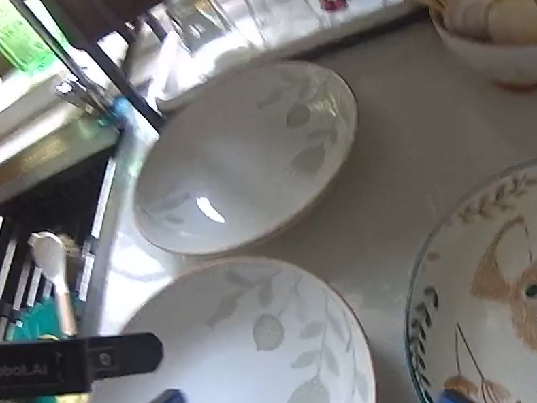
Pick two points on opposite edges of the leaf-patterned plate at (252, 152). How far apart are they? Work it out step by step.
True size ≈ 18.2 cm
Edge pixels: (147, 239), (342, 79)
Apparent size = sqrt((342 - 147)^2 + (239 - 79)^2) = 252 px
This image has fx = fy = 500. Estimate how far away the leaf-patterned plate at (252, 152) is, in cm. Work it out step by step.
Distance from the camera = focal length * true size / apparent size = 500 * 18.2 / 252 = 36.1 cm
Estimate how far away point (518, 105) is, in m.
0.318
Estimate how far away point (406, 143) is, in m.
0.338
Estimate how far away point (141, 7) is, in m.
0.425
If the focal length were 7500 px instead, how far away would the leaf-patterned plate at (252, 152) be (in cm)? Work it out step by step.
Distance from the camera = focal length * true size / apparent size = 7500 * 18.2 / 252 = 541.7 cm
